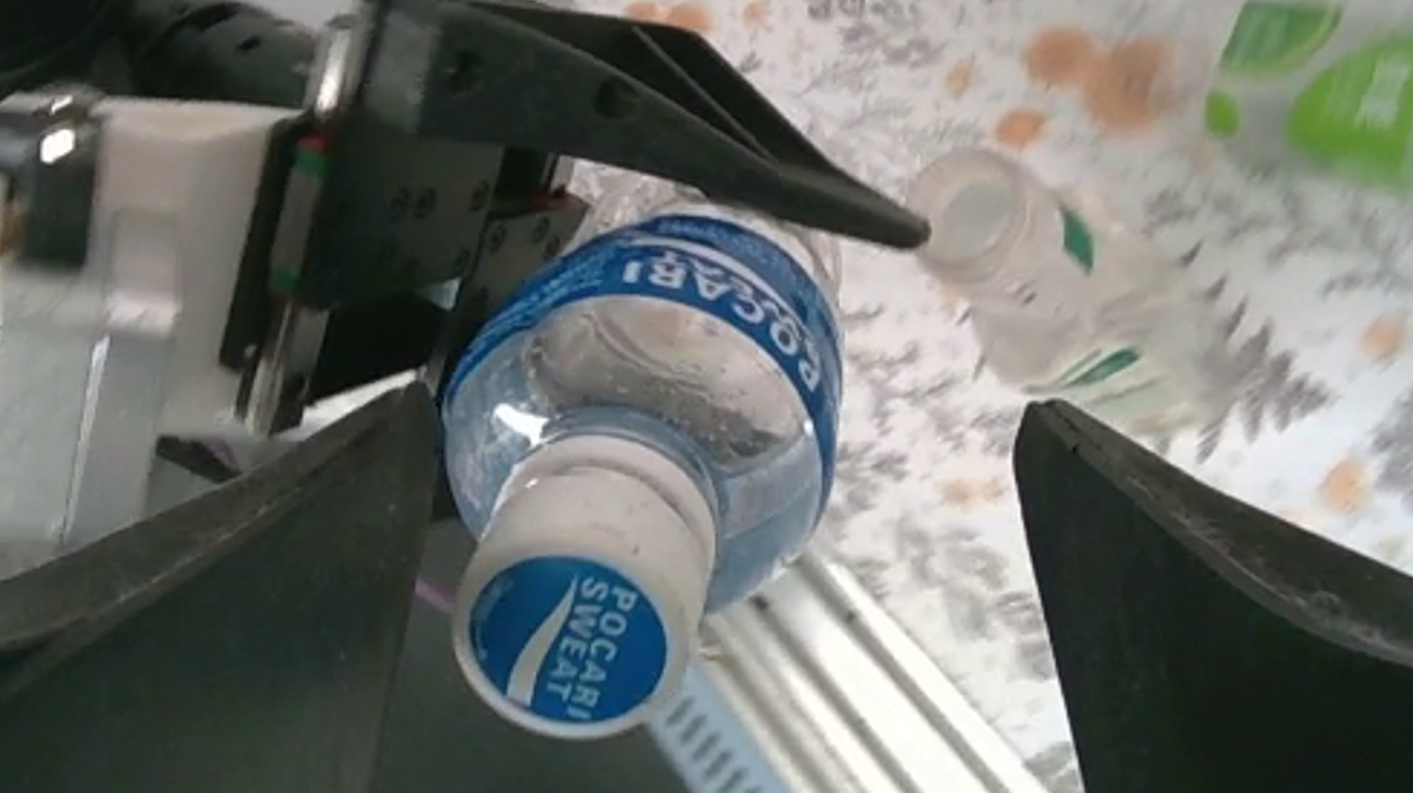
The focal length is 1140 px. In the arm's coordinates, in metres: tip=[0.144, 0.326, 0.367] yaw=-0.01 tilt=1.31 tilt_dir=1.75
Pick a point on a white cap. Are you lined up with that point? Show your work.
White cap: pixel (581, 598)
Going straight down, the gripper lands at: (812, 452)
Offset right in the picture ≈ -0.009 m
Offset up in the picture ≈ -0.024 m
Picture right, in the arm's axes = (cos(yaw), sin(yaw)) = (cos(-0.01), sin(-0.01)) = (1.000, -0.010)
Picture up, in the arm's axes = (-sin(yaw), cos(yaw)) = (0.010, 1.000)
Move = offset right × picture right + offset up × picture up = -0.009 × (1.000, -0.010) + (-0.024) × (0.010, 1.000) = (-0.009, -0.024) m
Target = tip + move = (0.144, 0.326) + (-0.009, -0.024) = (0.135, 0.302) m
Distance to move = √((-0.009)² + (-0.024)²) = 0.026 m
Lined up (within 0.02 m)? 0.026 ≥ 0.02, so no
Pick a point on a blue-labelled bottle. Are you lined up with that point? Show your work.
Blue-labelled bottle: pixel (638, 410)
Going straight down, the gripper lands at: (812, 452)
Offset right in the picture ≈ -0.019 m
Offset up in the picture ≈ 0.006 m
Picture right, in the arm's axes = (cos(yaw), sin(yaw)) = (cos(-0.01), sin(-0.01)) = (1.000, -0.010)
Picture up, in the arm's axes = (-sin(yaw), cos(yaw)) = (0.010, 1.000)
Move = offset right × picture right + offset up × picture up = -0.019 × (1.000, -0.010) + 0.006 × (0.010, 1.000) = (-0.019, 0.006) m
Target = tip + move = (0.144, 0.326) + (-0.019, 0.006) = (0.125, 0.332) m
Distance to move = √((-0.019)² + 0.006²) = 0.01992 m
Lined up (within 0.02 m)? 0.01992 < 0.02, so yes
